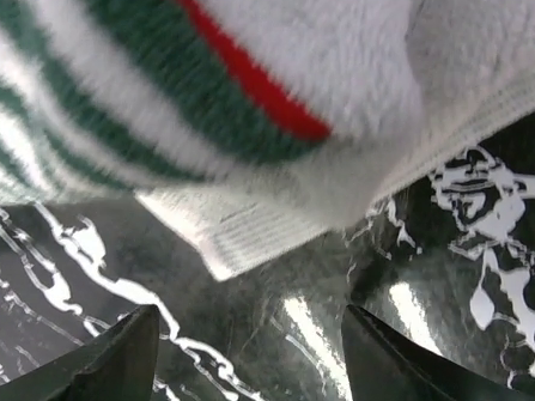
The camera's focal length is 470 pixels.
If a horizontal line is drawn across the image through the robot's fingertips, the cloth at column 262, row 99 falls above it.
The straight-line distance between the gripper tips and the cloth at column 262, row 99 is 0.096 metres.
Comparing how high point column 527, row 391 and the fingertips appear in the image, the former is lower.
